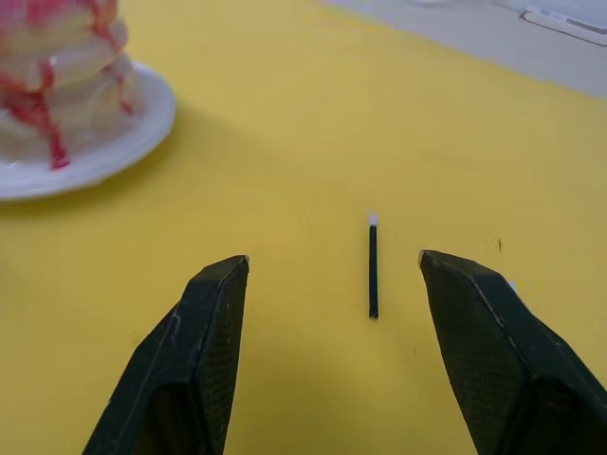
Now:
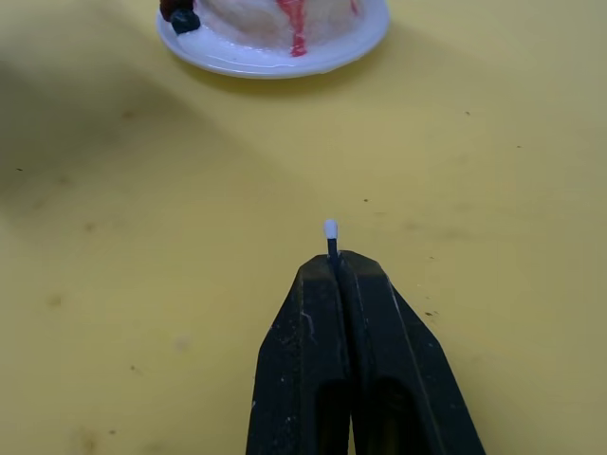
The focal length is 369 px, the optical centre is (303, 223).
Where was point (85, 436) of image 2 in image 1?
out of view
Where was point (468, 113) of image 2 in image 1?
[266, 205]
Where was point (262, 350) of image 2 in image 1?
on the gripper
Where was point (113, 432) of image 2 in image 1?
out of view
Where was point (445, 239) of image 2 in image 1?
hidden
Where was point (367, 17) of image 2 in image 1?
[145, 115]
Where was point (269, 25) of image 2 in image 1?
[13, 138]
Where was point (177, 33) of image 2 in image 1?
out of view
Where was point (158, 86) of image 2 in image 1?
out of view
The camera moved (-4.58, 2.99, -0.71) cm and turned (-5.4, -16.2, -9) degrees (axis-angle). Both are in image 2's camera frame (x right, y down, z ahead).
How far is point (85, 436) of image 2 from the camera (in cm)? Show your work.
Same point in image 1: out of view, so can't triangulate
Estimated depth ≈ 9.7 cm
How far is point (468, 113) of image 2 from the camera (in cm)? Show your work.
Same point in image 1: (266, 205)
Lens distortion: small
Without the rotation = (266, 205) rotated by (5.4, 16.2, 9) degrees = (377, 172)
Disparity in x = 377 − 468 = -91 px
Pixels from centre = 377 − 303 = 74 px
Depth = (focal length × move right − pixels from centre × move ahead) ÷ disparity = (369 × (-4.58) − 74 × (-0.71)) ÷ (-91) = (-1690.02 − (-52.54)) ÷ (-91) = -1637.48 ÷ (-91) = 18.0 cm
